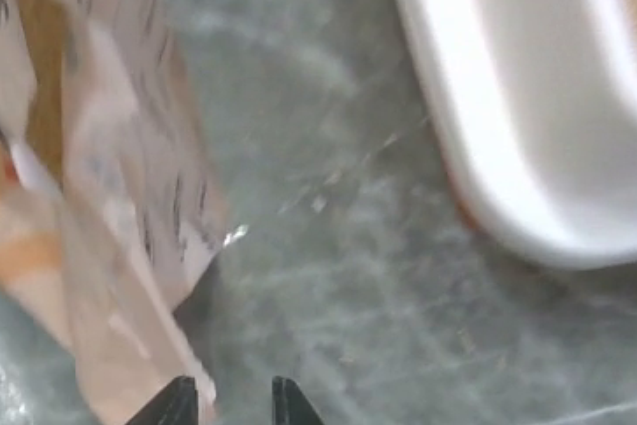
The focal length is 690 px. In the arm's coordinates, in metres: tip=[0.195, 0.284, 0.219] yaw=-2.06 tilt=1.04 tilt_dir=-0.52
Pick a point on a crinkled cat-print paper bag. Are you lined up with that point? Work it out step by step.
Crinkled cat-print paper bag: pixel (71, 181)
Spot straight below the gripper: (230, 412)
Error right in the picture: about -0.045 m
Error up in the picture: about 0.060 m
Picture right, in the arm's axes = (cos(yaw), sin(yaw)) = (cos(-2.06), sin(-2.06)) = (-0.470, -0.883)
Picture up, in the arm's axes = (-sin(yaw), cos(yaw)) = (0.883, -0.470)
Move = error right * picture right + error up * picture up = -0.045 * (-0.470, -0.883) + 0.060 * (0.883, -0.470) = (0.074, 0.012) m
New position = tip + move = (0.195, 0.284) + (0.074, 0.012) = (0.269, 0.296) m
Distance to move = sqrt(0.074^2 + 0.012^2) = 0.075 m
Lined up (within 0.02 m)? 0.075 >= 0.02, so no
